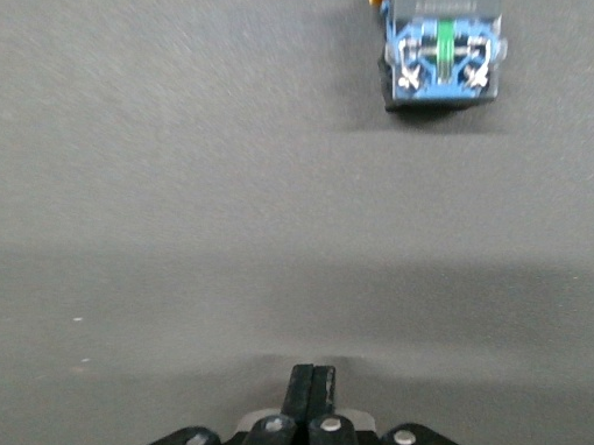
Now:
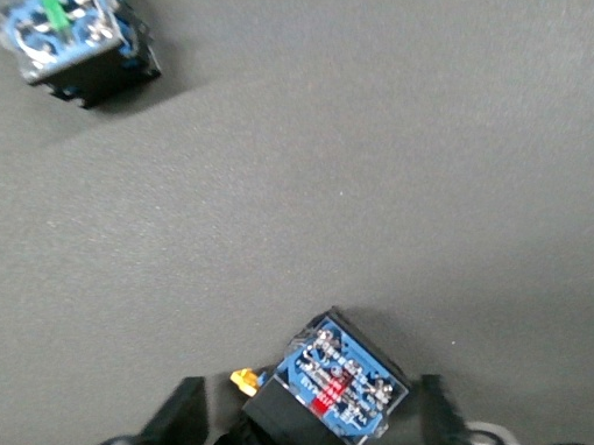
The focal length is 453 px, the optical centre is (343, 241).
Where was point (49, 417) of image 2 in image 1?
[257, 366]
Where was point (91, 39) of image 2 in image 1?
[467, 84]
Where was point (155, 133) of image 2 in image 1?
[444, 160]
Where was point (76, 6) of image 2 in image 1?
[465, 45]
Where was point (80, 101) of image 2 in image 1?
[394, 107]
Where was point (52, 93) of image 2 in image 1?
[393, 106]
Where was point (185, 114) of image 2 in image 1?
[478, 154]
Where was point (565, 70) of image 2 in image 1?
out of view
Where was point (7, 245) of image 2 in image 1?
[269, 208]
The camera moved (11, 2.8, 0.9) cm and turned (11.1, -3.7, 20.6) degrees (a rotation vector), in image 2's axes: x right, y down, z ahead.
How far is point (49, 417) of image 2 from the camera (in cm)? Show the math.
Match in image 1: (257, 366)
Lens distortion: small
Without the rotation = (257, 366) rotated by (-11.1, 3.7, -20.6) degrees = (350, 483)
Disparity in x = 350 − 49 = 301 px
Pixels from centre = 350 − 343 = 7 px
Depth = (focal length × move right − pixels from centre × move ahead) / disparity = (453 × 11 − 7 × 0.9) / 301 = (4983 − 6.3) / 301 = 4976.7 / 301 = 16.5 cm
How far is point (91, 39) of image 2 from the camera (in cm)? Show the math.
Match in image 1: (467, 84)
Lens distortion: small
Without the rotation = (467, 84) rotated by (-11.1, 3.7, -20.6) degrees = (445, 137)
Disparity in x = 445 − 91 = 354 px
Pixels from centre = 445 − 343 = 102 px
Depth = (focal length × move right − pixels from centre × move ahead) / disparity = (453 × 11 − 102 × 0.9) / 354 = (4983 − 91.8) / 354 = 4891.2 / 354 = 13.8 cm
